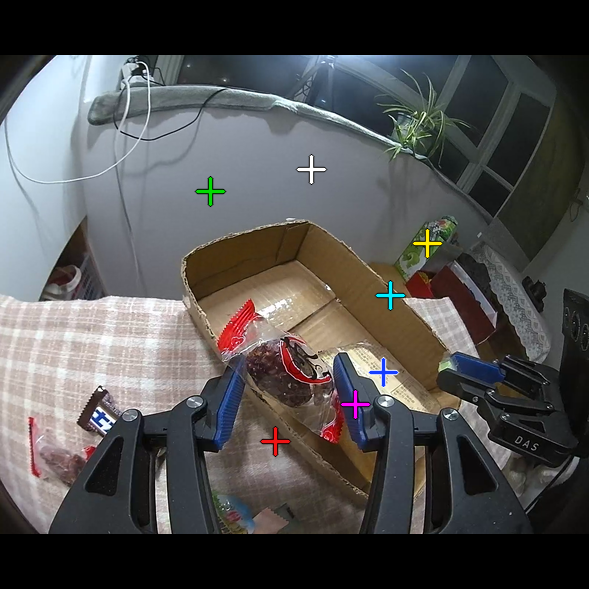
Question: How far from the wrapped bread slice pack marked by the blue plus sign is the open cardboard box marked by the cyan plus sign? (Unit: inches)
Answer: about 4 in

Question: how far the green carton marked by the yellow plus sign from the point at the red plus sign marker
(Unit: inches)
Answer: about 33 in

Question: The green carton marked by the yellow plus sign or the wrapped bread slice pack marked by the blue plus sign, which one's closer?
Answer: the wrapped bread slice pack

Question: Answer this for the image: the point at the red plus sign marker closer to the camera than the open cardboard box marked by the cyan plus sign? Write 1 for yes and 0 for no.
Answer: 1

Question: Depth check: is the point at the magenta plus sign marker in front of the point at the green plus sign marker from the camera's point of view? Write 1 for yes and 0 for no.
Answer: 1

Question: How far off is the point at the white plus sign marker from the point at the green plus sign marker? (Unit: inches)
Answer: about 10 in

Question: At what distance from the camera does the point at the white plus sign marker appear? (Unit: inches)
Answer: about 19 in

